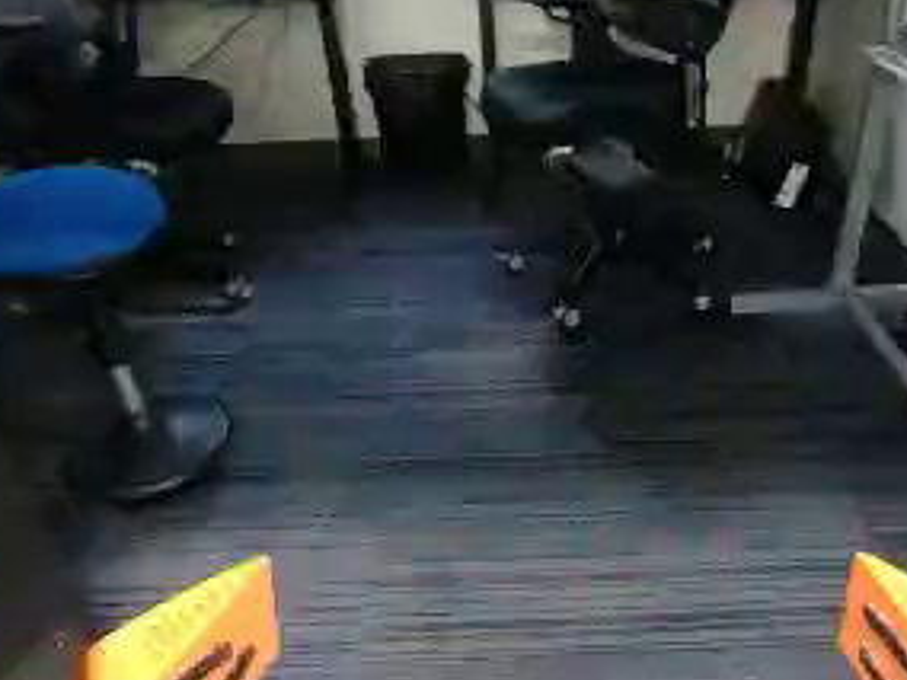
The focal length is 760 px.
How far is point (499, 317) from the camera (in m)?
2.005
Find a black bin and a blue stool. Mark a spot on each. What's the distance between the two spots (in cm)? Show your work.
Black bin: at (419, 87), depth ~ 267.5 cm
Blue stool: at (49, 231), depth ~ 117.6 cm
Difference across the image ~ 91.2 cm
Depth difference = 267.5 - 117.6 = 149.9 cm
Straight-line distance = sqrt(difference across the image**2 + depth difference**2) = sqrt(91.2**2 + 149.9**2) = 175.5 cm
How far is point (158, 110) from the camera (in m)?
1.844
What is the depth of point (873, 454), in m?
1.522
